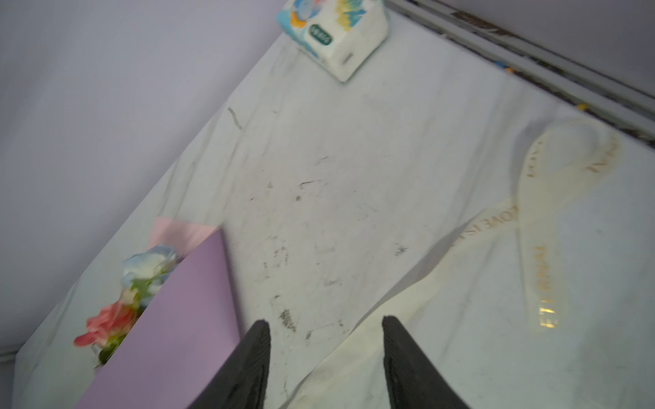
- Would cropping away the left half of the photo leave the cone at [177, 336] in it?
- No
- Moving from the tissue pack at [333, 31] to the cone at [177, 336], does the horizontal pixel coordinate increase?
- No
